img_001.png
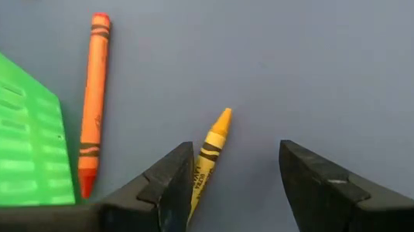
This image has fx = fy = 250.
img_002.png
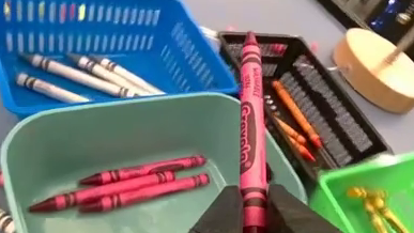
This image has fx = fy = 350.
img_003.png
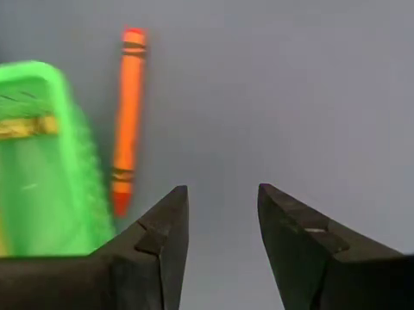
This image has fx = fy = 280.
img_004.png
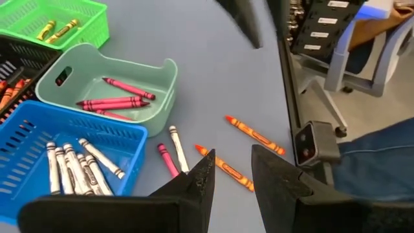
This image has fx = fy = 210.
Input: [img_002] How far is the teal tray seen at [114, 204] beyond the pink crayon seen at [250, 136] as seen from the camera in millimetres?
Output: 101
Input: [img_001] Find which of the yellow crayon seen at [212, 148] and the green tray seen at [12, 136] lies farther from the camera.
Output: yellow crayon
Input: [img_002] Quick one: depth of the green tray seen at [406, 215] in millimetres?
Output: 314
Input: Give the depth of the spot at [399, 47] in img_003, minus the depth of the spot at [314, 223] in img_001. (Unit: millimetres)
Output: 73
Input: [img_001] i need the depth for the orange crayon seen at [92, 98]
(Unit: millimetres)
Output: 125
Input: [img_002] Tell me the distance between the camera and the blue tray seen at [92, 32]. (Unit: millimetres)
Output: 290
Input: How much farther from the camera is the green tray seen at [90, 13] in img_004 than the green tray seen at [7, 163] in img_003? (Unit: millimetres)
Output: 216
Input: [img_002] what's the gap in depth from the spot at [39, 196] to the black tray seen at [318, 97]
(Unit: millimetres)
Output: 137
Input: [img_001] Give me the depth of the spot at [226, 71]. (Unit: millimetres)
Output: 125
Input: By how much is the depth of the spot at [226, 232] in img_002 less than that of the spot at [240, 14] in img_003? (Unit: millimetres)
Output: 71
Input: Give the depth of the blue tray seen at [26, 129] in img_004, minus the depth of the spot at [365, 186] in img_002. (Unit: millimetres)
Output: -45
